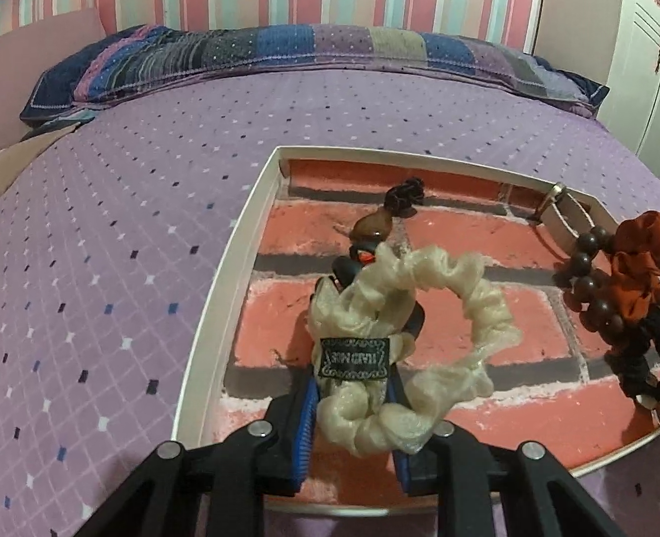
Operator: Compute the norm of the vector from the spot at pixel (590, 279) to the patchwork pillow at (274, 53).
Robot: Around 0.891 m.
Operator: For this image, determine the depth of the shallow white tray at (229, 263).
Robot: Around 0.151 m.
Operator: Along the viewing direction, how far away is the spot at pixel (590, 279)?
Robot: Around 0.159 m.
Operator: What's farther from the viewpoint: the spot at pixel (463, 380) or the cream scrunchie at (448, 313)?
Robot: The cream scrunchie at (448, 313).
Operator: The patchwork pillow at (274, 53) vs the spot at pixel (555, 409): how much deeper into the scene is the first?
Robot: Around 0.583 m.
